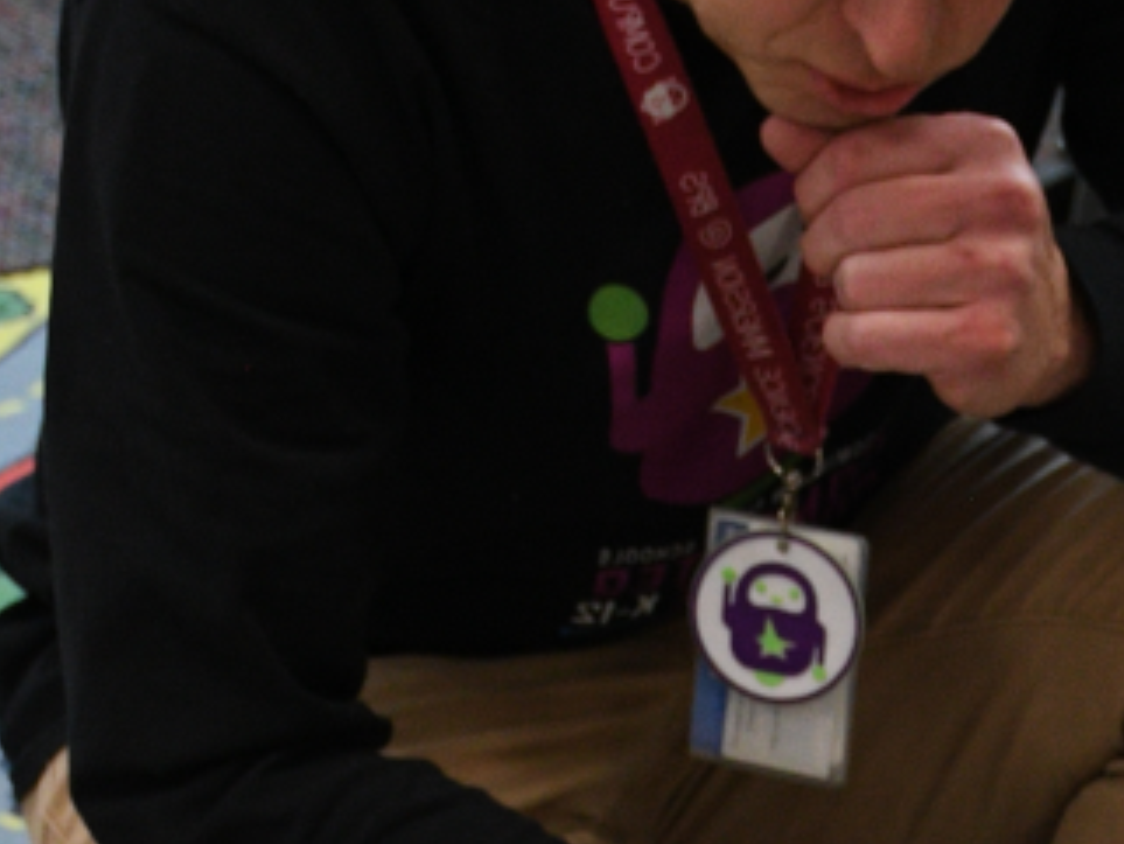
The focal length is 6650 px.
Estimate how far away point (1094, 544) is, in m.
2.520
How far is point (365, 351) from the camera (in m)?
2.303
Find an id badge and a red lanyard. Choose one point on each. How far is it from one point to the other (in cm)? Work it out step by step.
Id badge: at (779, 646), depth ≈ 244.5 cm
Red lanyard: at (681, 117), depth ≈ 231.9 cm
Difference in the image plane ≈ 17.3 cm
Depth difference = 244.5 − 231.9 = 12.6 cm
Straight-line distance = √(difference in the image plane² + depth difference²) = √(17.3² + 12.6²) = 21.4 cm
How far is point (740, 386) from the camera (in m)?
2.431
